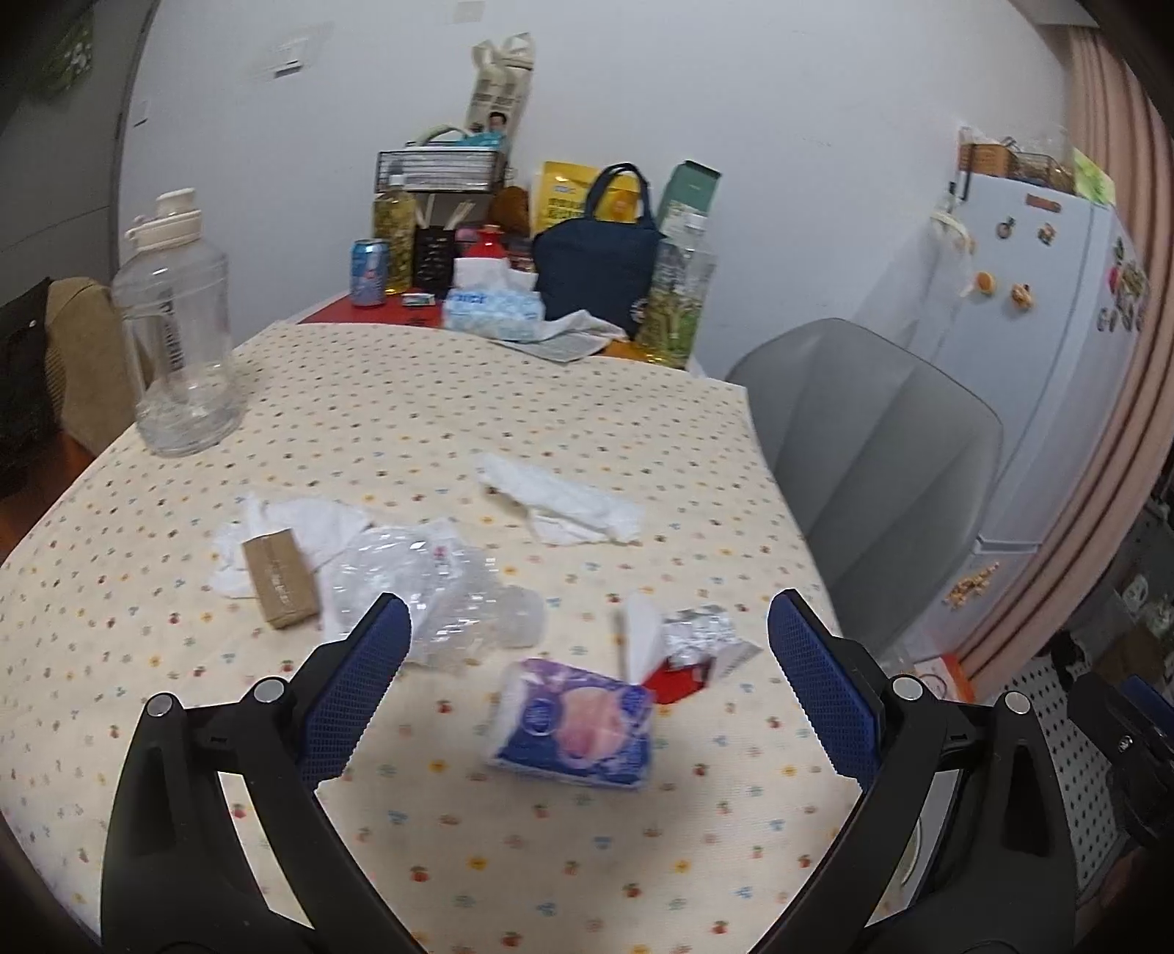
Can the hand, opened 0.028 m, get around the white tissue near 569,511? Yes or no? no
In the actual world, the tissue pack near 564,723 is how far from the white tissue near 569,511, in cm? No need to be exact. ~15 cm
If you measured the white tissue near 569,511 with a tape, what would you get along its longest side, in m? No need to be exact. ~0.11 m
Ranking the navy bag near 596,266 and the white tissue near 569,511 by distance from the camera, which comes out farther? the navy bag
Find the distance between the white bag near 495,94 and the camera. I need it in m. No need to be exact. ~0.67 m
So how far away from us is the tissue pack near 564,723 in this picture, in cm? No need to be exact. ~18 cm
